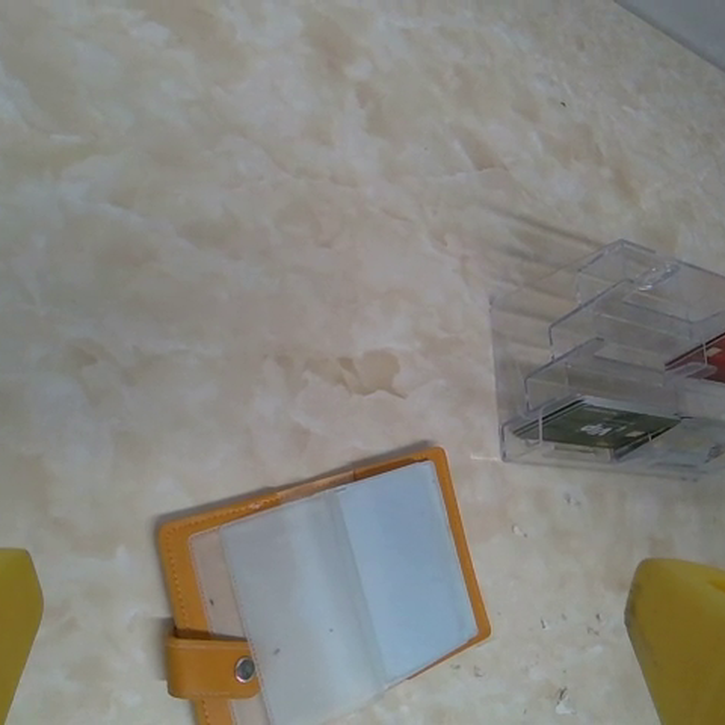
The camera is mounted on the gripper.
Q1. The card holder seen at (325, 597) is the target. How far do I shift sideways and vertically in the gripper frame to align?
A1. 0.4 centimetres to the left, 14.1 centimetres down.

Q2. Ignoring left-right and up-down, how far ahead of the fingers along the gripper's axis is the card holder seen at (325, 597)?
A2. Approx. 12.8 centimetres.

